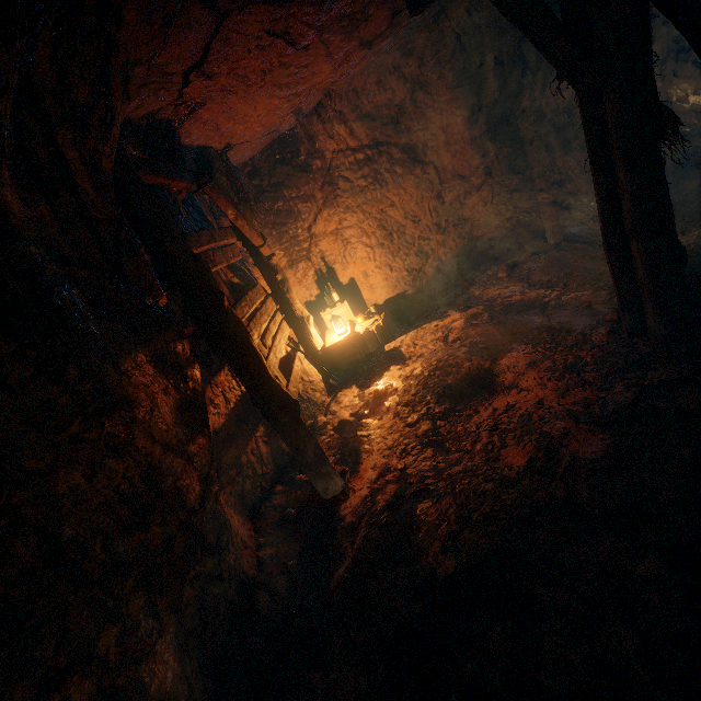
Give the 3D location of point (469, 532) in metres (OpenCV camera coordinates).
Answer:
(0.97, 1.49, 2.87)

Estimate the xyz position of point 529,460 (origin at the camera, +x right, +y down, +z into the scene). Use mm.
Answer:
(1706, 1049, 3340)

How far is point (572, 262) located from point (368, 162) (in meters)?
4.42

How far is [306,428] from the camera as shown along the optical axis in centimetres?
396

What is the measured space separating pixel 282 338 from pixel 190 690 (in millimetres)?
4130

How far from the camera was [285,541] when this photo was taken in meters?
3.95

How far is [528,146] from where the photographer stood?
7.12 metres

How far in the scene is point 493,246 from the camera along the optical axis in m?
8.62

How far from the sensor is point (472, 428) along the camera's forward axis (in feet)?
13.6

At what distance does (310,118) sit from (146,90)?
4.07 metres

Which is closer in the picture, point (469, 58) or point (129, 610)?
point (129, 610)

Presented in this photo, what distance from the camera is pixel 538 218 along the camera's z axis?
334 inches

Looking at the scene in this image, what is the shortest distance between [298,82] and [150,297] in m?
3.91

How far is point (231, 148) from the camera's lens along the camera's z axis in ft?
20.4

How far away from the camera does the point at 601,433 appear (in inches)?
125

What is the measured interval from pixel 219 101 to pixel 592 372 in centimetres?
541

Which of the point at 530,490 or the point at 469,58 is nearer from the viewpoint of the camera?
the point at 530,490

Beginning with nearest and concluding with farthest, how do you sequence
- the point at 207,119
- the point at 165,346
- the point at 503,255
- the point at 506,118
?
the point at 165,346 → the point at 207,119 → the point at 506,118 → the point at 503,255

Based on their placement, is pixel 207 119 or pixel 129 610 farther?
pixel 207 119

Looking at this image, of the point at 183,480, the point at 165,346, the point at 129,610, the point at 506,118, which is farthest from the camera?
the point at 506,118

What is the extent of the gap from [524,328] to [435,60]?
4957 mm

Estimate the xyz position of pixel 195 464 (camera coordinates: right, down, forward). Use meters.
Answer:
(-1.46, 1.08, 3.29)

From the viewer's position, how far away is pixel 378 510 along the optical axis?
3562 millimetres
